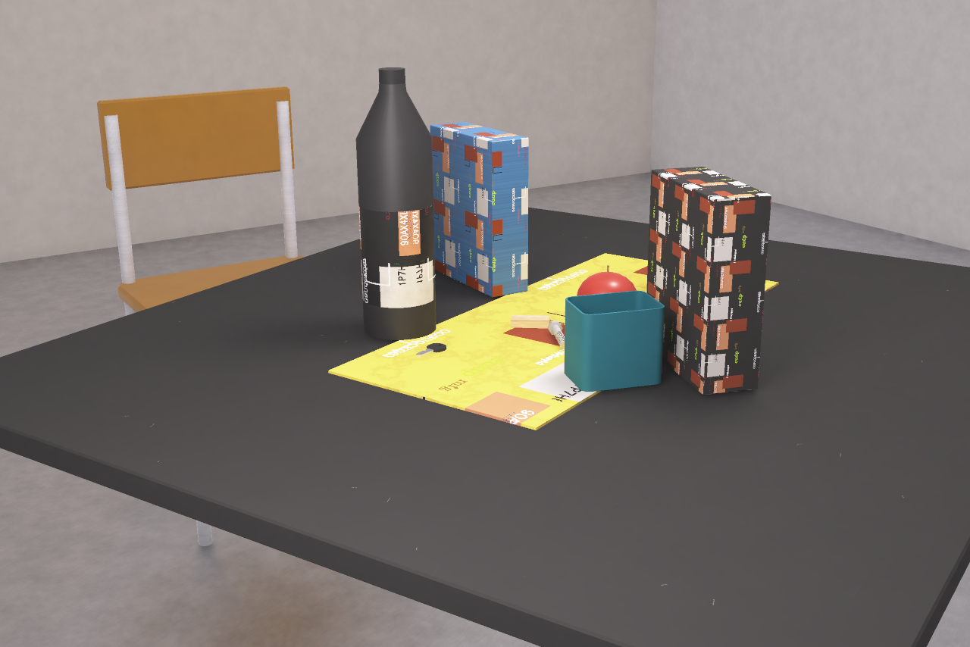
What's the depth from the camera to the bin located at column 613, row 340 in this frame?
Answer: The bin located at column 613, row 340 sits about 3.9 feet away.
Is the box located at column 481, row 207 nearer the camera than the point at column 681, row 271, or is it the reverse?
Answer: The point at column 681, row 271 is nearer the lens.
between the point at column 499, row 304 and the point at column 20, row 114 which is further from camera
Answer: the point at column 20, row 114
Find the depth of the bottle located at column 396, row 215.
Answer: Its depth is about 4.3 feet.
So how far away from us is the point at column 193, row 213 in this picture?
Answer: 15.6 feet, roughly.
